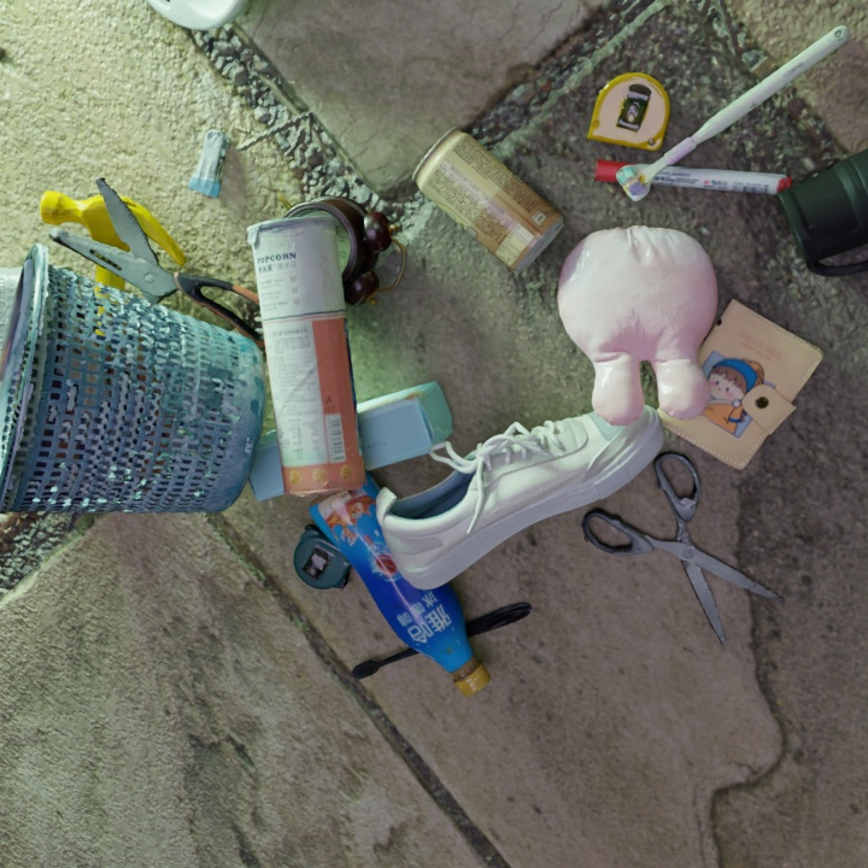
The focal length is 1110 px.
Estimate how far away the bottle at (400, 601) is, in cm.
97.5
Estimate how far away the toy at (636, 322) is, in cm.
85.7
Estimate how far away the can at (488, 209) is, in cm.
88.2
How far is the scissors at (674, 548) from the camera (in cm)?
92.5
